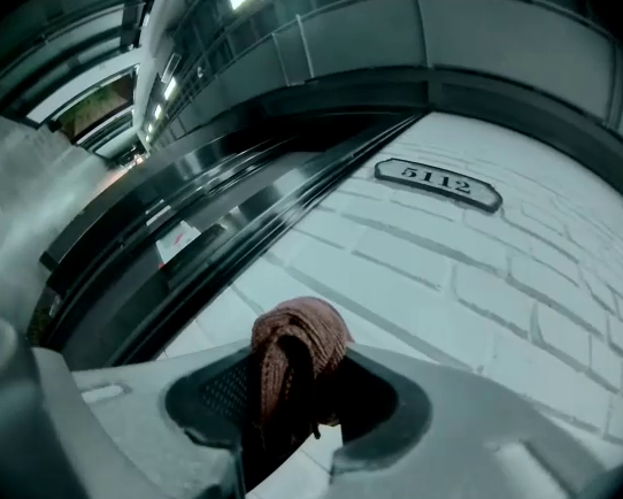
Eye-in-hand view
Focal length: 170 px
Tell me how far into the scene the spot at <327, 336> sits, measured from the camera. Report lengths in centimeters. Reply in plain English.
Answer:
Somewhere near 7.3cm.
Which is the more distant of the spot at <245, 115> and the number plate? Reply in plain English.
Answer:
the spot at <245, 115>
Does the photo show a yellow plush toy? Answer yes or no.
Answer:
No
please estimate depth for the bunched cloth
Report lengths in centimeters. Reply in plain English.
Answer:
Roughly 6.7cm from the viewpoint.
